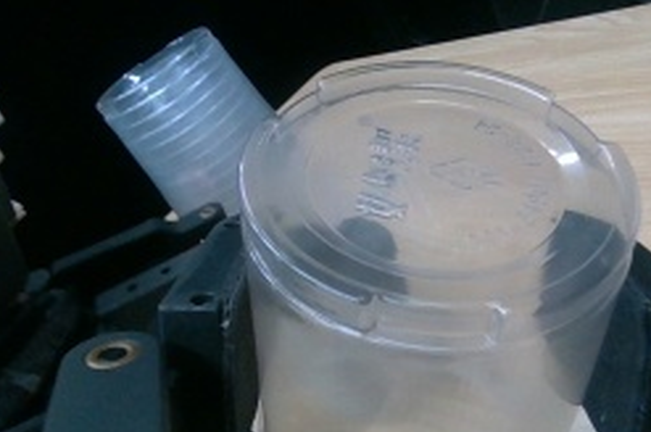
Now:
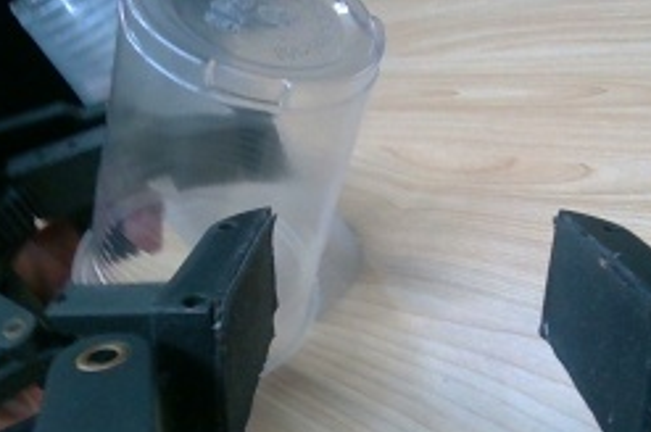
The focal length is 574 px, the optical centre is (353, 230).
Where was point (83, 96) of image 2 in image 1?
[169, 197]
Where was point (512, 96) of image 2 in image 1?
hidden
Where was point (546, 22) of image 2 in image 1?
[629, 85]
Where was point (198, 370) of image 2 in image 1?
on the gripper
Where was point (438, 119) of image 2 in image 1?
hidden
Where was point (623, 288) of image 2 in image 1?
on the gripper
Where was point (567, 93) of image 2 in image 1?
out of view
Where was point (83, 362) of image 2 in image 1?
on the gripper
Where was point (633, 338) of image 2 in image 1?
on the gripper
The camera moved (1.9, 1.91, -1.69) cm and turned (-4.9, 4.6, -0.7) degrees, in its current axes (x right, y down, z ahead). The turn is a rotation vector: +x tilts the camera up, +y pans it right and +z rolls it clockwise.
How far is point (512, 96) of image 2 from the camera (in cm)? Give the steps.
In image 1: hidden, so can't triangulate
Depth ~ 35.2 cm
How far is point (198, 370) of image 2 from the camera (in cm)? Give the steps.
In image 1: it moves with the camera, so can't triangulate
Depth ~ 7.1 cm
